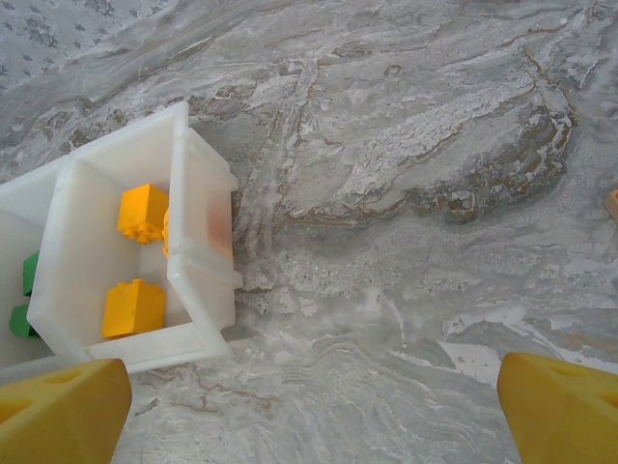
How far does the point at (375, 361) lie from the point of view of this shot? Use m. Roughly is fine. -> 0.23 m
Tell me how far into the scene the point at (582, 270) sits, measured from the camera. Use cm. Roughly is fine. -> 21 cm
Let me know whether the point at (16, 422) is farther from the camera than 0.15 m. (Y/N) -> N
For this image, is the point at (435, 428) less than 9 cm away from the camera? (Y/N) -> N
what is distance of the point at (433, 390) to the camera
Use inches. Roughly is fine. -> 8 in
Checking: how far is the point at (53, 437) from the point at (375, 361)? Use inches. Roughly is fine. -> 8 in
